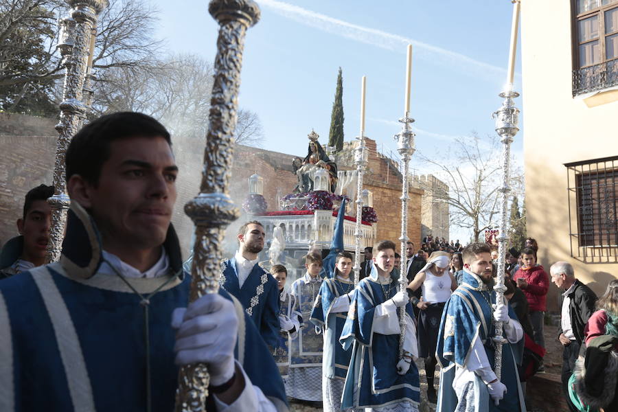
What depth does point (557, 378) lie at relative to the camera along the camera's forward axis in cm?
664

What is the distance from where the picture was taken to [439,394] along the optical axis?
5.21 meters

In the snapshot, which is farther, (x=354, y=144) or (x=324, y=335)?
(x=354, y=144)

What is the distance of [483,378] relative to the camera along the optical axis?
4.49 m

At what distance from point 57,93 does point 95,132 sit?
21.4m

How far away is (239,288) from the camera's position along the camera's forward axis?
17.4 ft

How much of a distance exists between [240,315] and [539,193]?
11753 mm

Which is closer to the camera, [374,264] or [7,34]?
[374,264]

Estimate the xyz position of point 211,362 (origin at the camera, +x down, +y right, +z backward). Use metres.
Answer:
(0.37, -0.23, -1.19)

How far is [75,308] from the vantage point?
141 cm

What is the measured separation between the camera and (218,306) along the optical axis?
121 centimetres

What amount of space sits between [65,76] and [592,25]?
12.3 meters

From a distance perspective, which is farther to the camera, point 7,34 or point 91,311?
point 7,34

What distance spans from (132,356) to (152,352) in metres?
0.06

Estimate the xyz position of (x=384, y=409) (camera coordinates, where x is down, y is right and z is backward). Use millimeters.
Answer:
(2236, 826, -5605)

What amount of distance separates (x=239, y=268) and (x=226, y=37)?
4.33m

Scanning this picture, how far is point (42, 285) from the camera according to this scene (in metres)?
1.43

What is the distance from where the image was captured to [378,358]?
18.7 feet

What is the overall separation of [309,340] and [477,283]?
158 inches

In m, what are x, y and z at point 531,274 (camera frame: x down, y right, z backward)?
(1.02, 3.34, -7.64)

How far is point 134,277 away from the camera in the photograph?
60.1 inches

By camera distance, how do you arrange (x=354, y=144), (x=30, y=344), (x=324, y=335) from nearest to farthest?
1. (x=30, y=344)
2. (x=324, y=335)
3. (x=354, y=144)

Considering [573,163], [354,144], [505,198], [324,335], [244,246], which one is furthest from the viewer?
[354,144]
